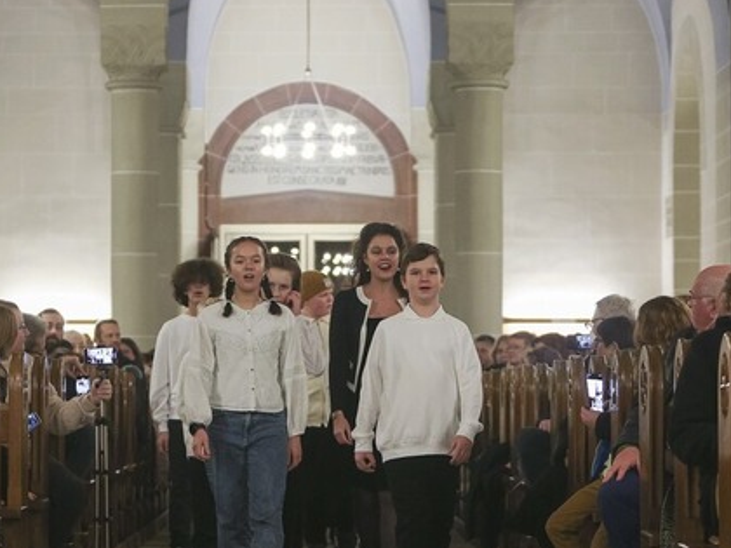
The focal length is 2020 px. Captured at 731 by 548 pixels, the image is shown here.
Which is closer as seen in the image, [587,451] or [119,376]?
[587,451]

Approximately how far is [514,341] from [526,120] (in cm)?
1116

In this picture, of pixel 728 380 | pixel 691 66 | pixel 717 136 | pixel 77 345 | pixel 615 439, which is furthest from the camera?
pixel 691 66

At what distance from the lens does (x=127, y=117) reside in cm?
1685

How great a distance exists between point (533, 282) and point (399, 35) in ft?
11.6

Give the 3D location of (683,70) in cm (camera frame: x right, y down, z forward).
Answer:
(360, -231, 2299)

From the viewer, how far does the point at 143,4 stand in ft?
52.8

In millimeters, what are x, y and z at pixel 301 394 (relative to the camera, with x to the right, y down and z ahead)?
(-256, 484, 8118)

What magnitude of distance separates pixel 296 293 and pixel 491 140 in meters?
7.17

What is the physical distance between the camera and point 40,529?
8366 mm

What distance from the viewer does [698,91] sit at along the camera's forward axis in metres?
22.9

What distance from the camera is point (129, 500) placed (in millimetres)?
12231

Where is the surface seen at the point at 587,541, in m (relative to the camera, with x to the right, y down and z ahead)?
(0.83, 1.01, 7.59)

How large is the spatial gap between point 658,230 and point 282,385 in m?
16.9

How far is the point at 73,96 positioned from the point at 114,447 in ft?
46.4

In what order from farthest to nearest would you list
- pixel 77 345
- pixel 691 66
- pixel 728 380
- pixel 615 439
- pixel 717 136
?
pixel 691 66, pixel 717 136, pixel 77 345, pixel 615 439, pixel 728 380

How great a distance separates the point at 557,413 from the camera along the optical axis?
8.92m

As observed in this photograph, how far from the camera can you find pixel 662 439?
6.50 metres

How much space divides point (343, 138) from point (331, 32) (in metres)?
1.34

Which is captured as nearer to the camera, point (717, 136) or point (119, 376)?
point (119, 376)

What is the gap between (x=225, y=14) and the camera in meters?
25.1

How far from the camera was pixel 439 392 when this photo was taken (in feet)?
25.8
